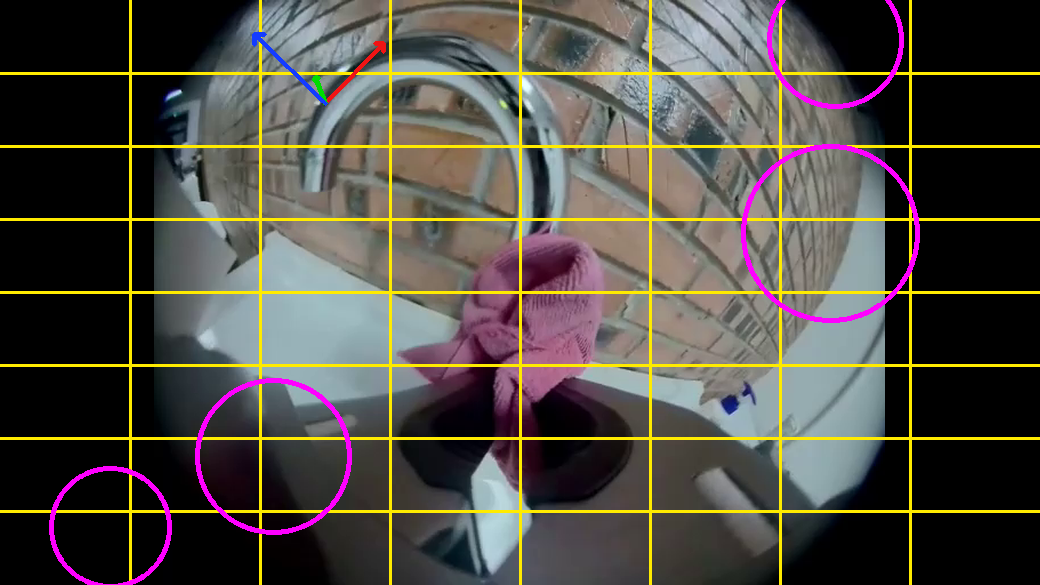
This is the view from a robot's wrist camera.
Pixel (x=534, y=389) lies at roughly eight centimetres from the camera.
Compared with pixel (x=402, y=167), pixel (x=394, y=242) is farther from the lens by four centimetres.
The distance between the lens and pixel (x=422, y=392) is seven centimetres.
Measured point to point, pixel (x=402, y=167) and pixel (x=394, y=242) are eight centimetres apart.
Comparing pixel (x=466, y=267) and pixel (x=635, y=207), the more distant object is pixel (x=466, y=267).
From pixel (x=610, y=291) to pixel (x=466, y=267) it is fifteen centimetres.
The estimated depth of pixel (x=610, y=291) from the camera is seventeen centimetres.
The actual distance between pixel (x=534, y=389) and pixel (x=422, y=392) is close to six centimetres.
